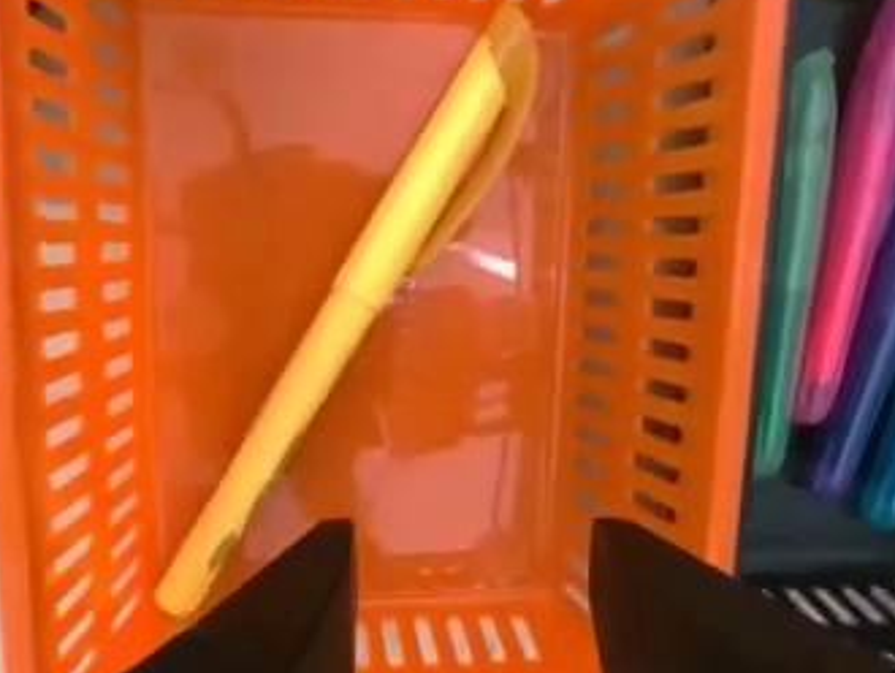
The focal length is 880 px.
Query: What depth does the camera see the orange tray seen at 44,324 at? No need to be exact. Say it as you would aloud.
Result: Thirteen centimetres.
Query: sideways offset the yellow marker seen at 353,302 vs gripper
No need to be exact. Say it as you would aloud.
Result: Left by two centimetres.
Query: What is the two-direction offset between the gripper axis and the orange tray seen at 44,324? No need to be exact. Say it as you would aloud.
Result: Left by six centimetres, up by two centimetres.
